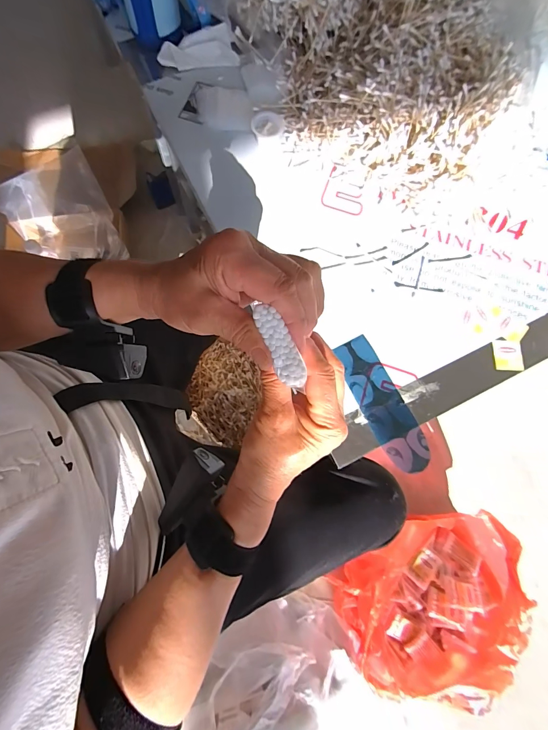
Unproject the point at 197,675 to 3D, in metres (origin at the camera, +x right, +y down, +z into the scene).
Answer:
(-0.052, 0.209, 0.231)

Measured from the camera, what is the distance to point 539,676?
82.0cm

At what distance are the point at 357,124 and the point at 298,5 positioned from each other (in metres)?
0.21

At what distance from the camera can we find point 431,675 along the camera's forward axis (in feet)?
2.25

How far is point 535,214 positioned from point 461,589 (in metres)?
0.74

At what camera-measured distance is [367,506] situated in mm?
427

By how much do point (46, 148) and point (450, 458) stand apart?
1553mm

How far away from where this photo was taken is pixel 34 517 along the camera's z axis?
0.16 m

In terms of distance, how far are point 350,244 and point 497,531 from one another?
68.8cm

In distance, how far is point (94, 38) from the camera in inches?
41.81

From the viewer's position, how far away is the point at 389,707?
760 millimetres

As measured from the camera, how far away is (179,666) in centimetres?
22.4

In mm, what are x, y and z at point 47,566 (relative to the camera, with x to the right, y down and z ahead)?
(-105, 93, 154)

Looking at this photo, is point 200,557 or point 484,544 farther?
point 484,544

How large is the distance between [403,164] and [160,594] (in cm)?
62.4

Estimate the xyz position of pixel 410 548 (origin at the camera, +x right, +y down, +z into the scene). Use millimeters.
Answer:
(280, 376, 712)

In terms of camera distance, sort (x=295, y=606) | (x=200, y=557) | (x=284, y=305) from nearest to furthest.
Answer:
(x=284, y=305) → (x=200, y=557) → (x=295, y=606)

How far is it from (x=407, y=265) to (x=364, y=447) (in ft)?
0.93

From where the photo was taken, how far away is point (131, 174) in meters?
0.97

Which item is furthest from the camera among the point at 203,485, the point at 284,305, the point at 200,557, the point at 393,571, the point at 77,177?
the point at 77,177

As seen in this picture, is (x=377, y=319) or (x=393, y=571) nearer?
(x=377, y=319)

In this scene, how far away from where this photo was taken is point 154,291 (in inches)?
8.59

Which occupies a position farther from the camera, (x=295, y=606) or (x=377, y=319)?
(x=295, y=606)
